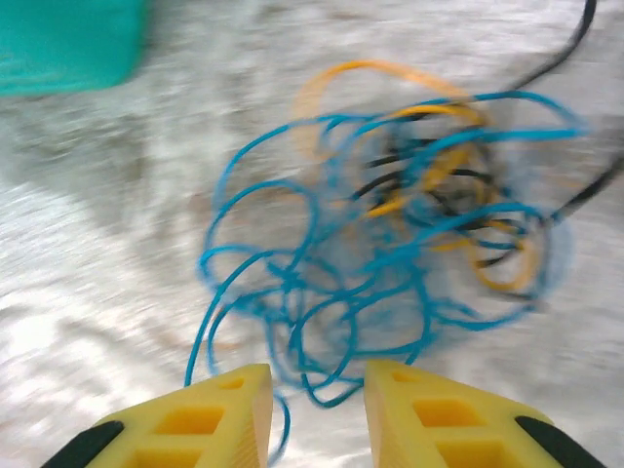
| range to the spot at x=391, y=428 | 65 mm |
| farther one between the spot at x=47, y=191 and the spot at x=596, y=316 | The spot at x=47, y=191 |
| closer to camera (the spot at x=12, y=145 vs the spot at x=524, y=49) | The spot at x=524, y=49 |
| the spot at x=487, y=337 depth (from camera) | 121 mm |
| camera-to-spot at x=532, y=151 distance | 123 mm |
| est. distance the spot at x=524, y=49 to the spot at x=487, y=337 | 97 mm |
